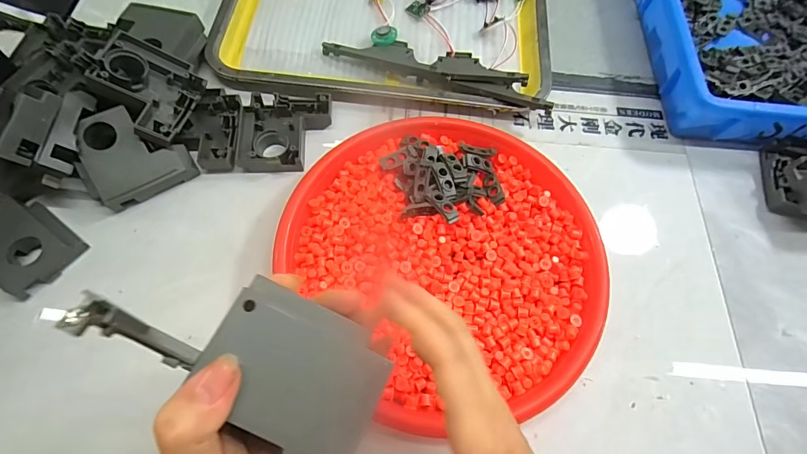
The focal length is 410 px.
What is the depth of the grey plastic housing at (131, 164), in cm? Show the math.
Opposite edges: (87, 190), (184, 145)
Actual size ~ 9.0 cm
Size in the image = sqrt((184 - 87)**2 + (190 - 145)**2) = 107 px
Distance = focal length * actual size / size in the image = 410 * 9.0 / 107 = 34.5 cm
